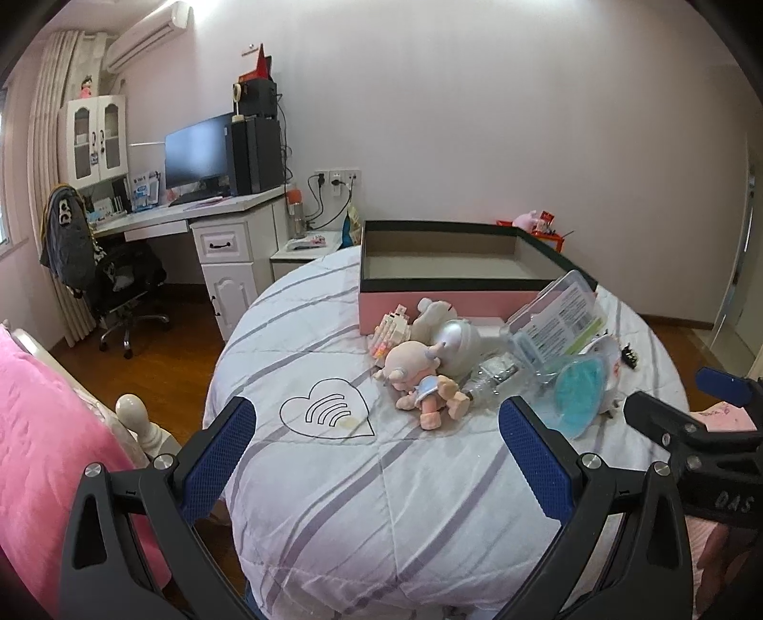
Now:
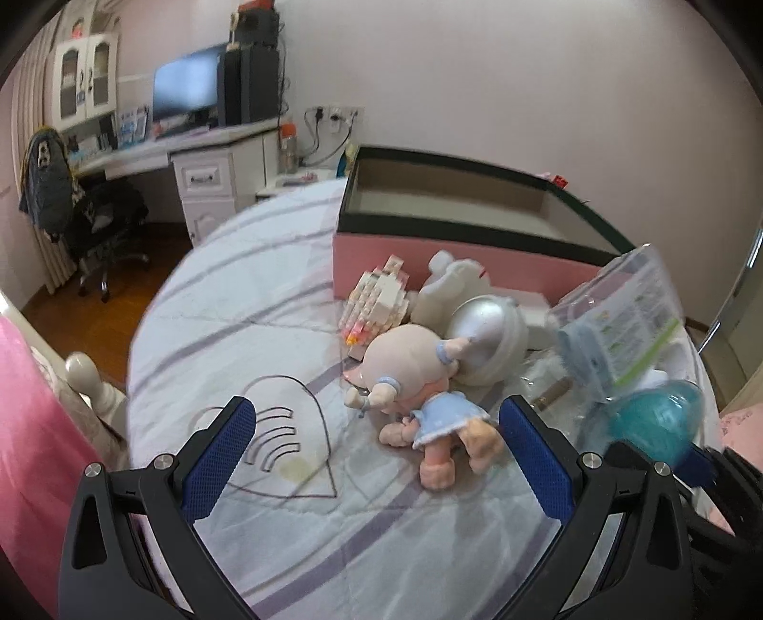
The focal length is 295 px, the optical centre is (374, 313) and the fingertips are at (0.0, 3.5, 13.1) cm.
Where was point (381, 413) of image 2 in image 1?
[395, 390]
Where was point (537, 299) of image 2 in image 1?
[496, 321]
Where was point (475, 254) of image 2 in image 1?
[448, 296]
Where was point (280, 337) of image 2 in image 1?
[330, 358]
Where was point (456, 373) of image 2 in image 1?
[439, 365]
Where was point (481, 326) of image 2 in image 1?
[448, 336]
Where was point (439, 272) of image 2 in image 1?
[423, 310]
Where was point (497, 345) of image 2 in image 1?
[459, 346]
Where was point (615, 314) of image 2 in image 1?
[543, 325]
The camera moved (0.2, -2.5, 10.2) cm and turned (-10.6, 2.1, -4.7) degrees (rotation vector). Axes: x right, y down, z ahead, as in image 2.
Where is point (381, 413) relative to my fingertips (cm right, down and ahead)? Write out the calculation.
In image 1: (395, 390)
Lens distortion: small
Without the rotation = (395, 390) rotated by (10.6, -2.1, 4.7) degrees = (380, 335)
Parallax in y = 335 − 413 = -78 px
Pixels from centre = 335 − 313 = 22 px
Depth = (focal length × move down − pixels from centre × move ahead) ÷ parallax = (295 × (-2.5) − 22 × 10.2) ÷ (-78) = (-737.5 − 224.4) ÷ (-78) = -961.9 ÷ (-78) = 12.3 cm
Right of the camera = (x − centre x) × depth ÷ focal length = (381 − 374) × 12.3 ÷ 295 = 0.3 cm
Down from the camera = (y − centre y) × depth ÷ focal length = (413 − 313) × 12.3 ÷ 295 = 4.2 cm
Offset = (right, down, depth) − fingertips = (0.3, 4.2, 12.3) − (0.0, 3.5, 13.1) = (0.3, 0.7, -0.8) cm
If I closed now, would that point be between the fingertips? yes
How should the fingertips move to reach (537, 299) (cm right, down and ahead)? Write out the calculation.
In image 1: (496, 321)
Lens distortion: too large to triangulate
Estimated depth ≈ 18.0 cm
Right of the camera ≈ 11.2 cm
Down from the camera ≈ -1.0 cm
Offset = (right, down, depth) − fingertips = (11.2, -1.0, 18.0) − (0.0, 3.5, 13.1) = (11.2, -4.5, 4.9) cm
If I closed now, would that point be between the fingertips? no
